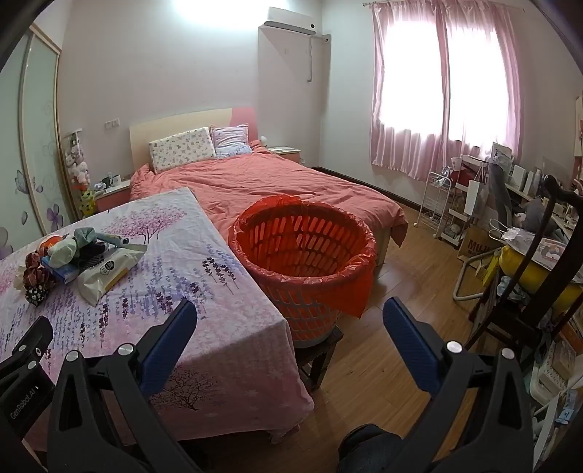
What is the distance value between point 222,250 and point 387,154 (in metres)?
2.56

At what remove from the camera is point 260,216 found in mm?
506

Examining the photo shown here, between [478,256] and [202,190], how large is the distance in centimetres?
209.1

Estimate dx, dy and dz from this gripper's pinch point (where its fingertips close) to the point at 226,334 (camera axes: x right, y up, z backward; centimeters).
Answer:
(-7.2, -6.9, -9.3)

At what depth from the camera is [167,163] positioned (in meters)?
1.85

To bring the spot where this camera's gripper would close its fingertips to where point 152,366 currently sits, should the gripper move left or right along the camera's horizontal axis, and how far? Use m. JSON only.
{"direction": "left", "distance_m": 0.050}

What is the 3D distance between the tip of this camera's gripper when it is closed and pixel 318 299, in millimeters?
209

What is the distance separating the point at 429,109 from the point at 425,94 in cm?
17.2

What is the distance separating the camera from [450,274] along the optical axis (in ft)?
4.40

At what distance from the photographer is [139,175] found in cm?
167.8

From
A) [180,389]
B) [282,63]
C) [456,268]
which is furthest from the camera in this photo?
[282,63]

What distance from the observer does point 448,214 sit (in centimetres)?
172.2

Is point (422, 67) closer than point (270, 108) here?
Yes

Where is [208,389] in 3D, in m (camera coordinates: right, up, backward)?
(-0.099, -0.183, -0.211)

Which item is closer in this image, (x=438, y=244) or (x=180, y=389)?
(x=180, y=389)

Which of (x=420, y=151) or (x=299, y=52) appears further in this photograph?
(x=299, y=52)

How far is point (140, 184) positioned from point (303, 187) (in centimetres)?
134.0

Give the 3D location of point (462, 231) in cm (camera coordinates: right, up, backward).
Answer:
(151.0, 5.3, -157.3)

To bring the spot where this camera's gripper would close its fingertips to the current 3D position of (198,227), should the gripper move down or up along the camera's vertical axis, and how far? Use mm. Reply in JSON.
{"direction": "up", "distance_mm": 56}

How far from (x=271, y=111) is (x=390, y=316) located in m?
3.00

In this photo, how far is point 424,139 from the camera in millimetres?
1872

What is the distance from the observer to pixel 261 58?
2.14 metres

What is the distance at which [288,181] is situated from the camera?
1.50m

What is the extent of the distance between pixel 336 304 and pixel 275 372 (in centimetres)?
14.7

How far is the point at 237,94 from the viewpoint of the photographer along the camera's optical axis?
7.319ft

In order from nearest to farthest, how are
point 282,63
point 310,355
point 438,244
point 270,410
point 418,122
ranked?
1. point 270,410
2. point 310,355
3. point 438,244
4. point 418,122
5. point 282,63

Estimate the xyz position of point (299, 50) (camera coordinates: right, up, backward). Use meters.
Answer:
(0.109, 2.595, -2.324)
